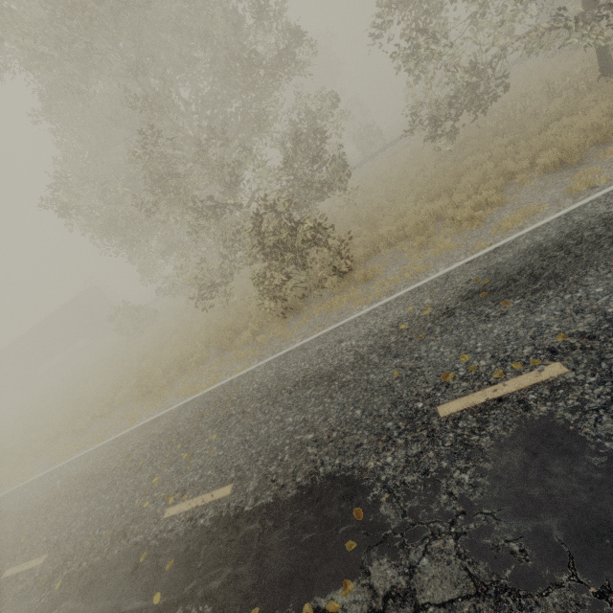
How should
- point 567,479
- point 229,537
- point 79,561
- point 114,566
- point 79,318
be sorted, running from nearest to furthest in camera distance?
point 567,479 → point 229,537 → point 114,566 → point 79,561 → point 79,318

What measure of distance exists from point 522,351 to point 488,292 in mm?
1622

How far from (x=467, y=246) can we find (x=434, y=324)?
3.13 metres

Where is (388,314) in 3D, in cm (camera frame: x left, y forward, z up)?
(-180, 673, -18)

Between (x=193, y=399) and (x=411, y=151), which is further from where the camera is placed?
(x=411, y=151)

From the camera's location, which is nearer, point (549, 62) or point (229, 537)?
point (229, 537)

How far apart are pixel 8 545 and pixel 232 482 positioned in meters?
7.71

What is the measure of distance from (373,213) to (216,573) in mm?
13450

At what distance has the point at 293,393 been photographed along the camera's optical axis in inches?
248

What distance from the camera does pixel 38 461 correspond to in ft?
43.0

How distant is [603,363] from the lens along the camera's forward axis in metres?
3.42

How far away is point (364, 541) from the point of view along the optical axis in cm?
336

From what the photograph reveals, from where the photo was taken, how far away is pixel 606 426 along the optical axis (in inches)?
117

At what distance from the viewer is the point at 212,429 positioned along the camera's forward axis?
6.92m

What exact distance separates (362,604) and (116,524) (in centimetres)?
550

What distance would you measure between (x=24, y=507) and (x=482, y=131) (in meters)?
22.0

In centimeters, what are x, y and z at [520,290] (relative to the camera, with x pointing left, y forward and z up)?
(-352, 504, 26)

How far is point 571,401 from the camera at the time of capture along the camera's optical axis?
3307 millimetres

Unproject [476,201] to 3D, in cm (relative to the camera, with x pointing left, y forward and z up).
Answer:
(-482, 870, 298)

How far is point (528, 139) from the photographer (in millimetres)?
10781

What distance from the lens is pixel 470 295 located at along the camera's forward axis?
566 centimetres

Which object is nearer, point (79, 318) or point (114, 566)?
point (114, 566)

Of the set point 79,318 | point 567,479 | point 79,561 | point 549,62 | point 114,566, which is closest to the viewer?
point 567,479
